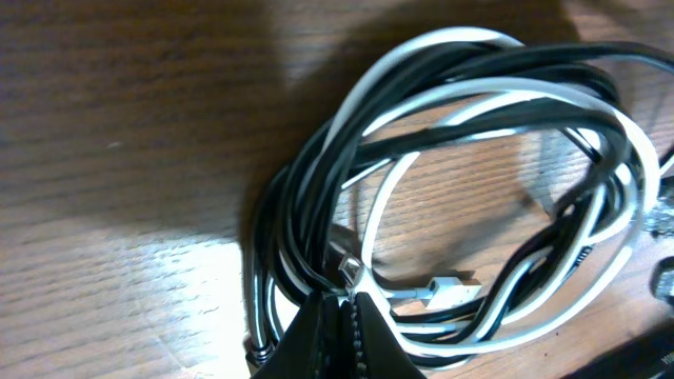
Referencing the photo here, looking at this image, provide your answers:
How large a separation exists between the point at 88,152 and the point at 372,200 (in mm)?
72

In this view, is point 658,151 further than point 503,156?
Yes

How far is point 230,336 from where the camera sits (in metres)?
0.11

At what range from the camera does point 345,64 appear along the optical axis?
0.256 ft

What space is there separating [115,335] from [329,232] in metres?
0.07

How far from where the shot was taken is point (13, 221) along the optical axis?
70mm

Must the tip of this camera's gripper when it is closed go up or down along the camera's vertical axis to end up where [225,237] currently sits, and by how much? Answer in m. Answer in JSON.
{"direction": "up", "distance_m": 0.021}

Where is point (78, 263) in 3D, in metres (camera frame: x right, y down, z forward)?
(-0.061, 0.017, 0.080)

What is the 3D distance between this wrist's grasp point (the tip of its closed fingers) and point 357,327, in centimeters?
2.4

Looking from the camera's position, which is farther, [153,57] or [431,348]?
[431,348]

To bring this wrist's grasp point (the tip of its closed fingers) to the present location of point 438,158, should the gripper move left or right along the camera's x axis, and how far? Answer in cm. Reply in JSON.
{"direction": "right", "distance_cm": 3.2}

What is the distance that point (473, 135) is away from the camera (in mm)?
96

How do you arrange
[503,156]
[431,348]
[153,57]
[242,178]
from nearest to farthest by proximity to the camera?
[153,57] → [242,178] → [503,156] → [431,348]

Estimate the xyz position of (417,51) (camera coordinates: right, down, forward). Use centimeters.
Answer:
(1.9, -3.4, 8.2)

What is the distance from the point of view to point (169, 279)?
9.2 centimetres

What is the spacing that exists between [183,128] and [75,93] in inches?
0.75

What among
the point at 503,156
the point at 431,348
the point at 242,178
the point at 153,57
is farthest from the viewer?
the point at 431,348

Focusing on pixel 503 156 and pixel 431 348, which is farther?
pixel 431 348

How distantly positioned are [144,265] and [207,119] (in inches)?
1.69

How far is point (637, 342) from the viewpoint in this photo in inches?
13.67

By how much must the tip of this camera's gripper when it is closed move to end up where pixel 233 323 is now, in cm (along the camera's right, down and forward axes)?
(-3.3, 1.0, 1.5)

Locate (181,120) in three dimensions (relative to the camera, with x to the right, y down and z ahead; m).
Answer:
(-0.033, -0.015, 0.071)

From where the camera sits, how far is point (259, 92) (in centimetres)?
7.4

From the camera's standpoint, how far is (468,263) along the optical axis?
0.474ft

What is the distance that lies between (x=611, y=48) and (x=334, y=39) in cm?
8.6

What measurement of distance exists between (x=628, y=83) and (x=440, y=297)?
0.10 m

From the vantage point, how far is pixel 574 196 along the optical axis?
0.14 m
